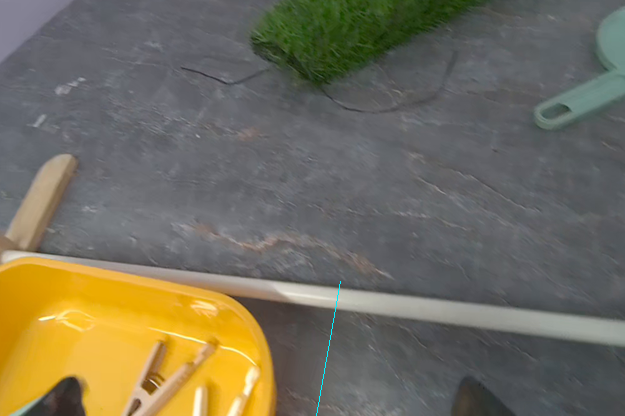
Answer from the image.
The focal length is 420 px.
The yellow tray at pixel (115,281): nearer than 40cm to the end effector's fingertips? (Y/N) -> Y
